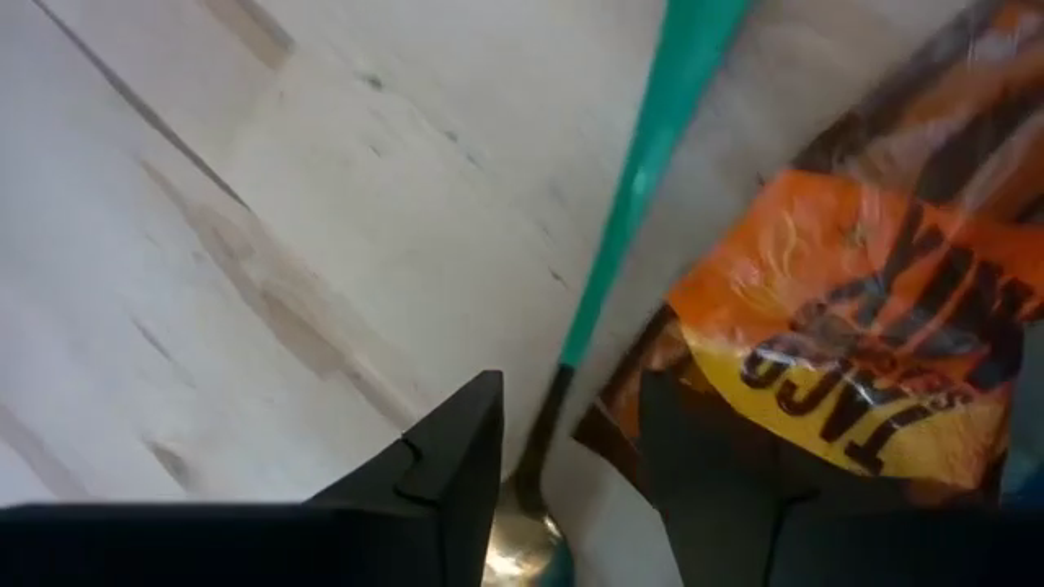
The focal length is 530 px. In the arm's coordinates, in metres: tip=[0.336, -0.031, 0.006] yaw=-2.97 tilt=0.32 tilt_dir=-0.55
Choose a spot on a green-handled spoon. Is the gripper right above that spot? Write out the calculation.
Green-handled spoon: at (645, 181)
Spot straight below the gripper: (589, 364)
Gap right in the image: about 0.013 m
Gap up in the image: about 0.043 m
Image right, in the arm's axes = (cos(yaw), sin(yaw)) = (cos(-2.97), sin(-2.97)) = (-0.985, -0.171)
Image up, in the arm's axes = (-sin(yaw), cos(yaw)) = (0.171, -0.985)
Move = gap right * image right + gap up * image up = 0.013 * (-0.985, -0.171) + 0.043 * (0.171, -0.985) = (-0.005, -0.045) m
Target = tip + move = (0.336, -0.031) + (-0.005, -0.045) = (0.331, -0.076) m
Distance to move = sqrt((-0.005)^2 + (-0.045)^2) = 0.045 m
Lined up (within 0.02 m)? 0.045 >= 0.02, so no
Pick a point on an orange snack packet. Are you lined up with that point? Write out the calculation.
Orange snack packet: at (849, 349)
Spot straight below the gripper: (589, 364)
Gap right in the image: about 0.052 m
Gap up in the image: about 0.010 m
Image right, in the arm's axes = (cos(yaw), sin(yaw)) = (cos(-2.97), sin(-2.97)) = (-0.985, -0.171)
Image up, in the arm's axes = (-sin(yaw), cos(yaw)) = (0.171, -0.985)
Move = gap right * image right + gap up * image up = 0.052 * (-0.985, -0.171) + 0.010 * (0.171, -0.985) = (-0.050, -0.019) m
Target = tip + move = (0.336, -0.031) + (-0.050, -0.019) = (0.286, -0.050) m
Distance to move = sqrt((-0.050)^2 + (-0.019)^2) = 0.053 m
Lined up (within 0.02 m)? 0.053 >= 0.02, so no
